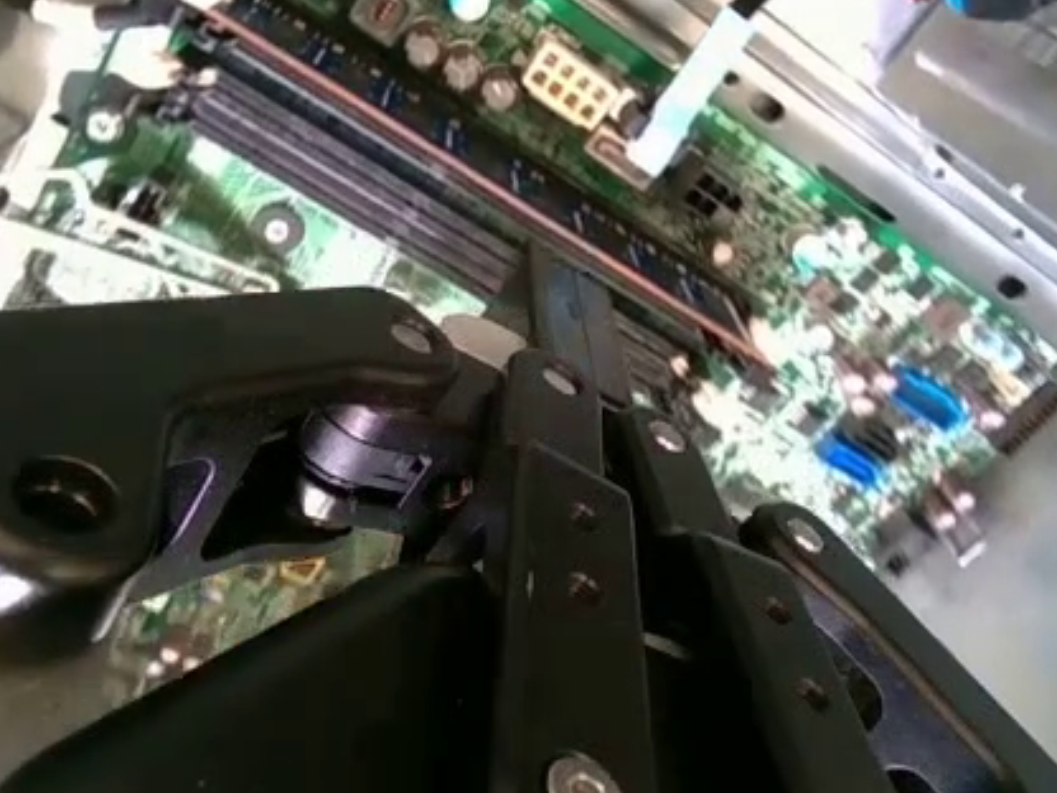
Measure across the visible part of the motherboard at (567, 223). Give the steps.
Physical size ≈ 24.3 cm
Endpoints: (124, 33), (1039, 426)
Apparent size = √((1039 - 124)² + (426 - 33)²) = 996 px
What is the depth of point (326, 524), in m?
0.11
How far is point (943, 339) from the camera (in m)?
0.26
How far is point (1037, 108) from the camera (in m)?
0.18
